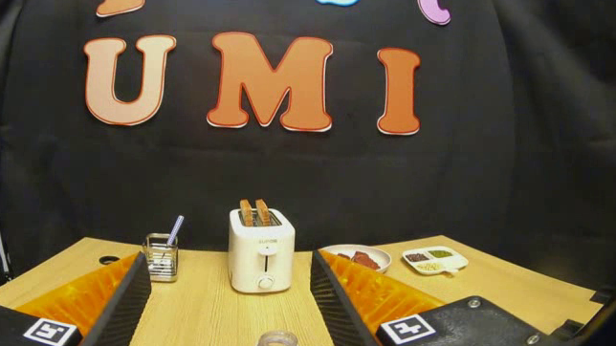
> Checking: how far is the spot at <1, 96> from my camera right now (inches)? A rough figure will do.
about 24 inches
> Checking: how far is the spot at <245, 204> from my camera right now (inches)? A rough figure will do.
about 28 inches
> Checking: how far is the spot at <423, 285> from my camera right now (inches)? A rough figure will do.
about 26 inches
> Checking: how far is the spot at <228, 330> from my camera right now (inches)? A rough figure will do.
about 18 inches
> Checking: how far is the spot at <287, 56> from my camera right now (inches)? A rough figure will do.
about 33 inches
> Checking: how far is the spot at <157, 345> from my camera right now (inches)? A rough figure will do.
about 14 inches
